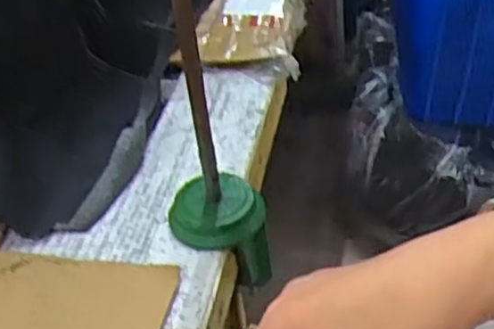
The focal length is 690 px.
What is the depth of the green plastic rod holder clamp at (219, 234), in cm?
46.8
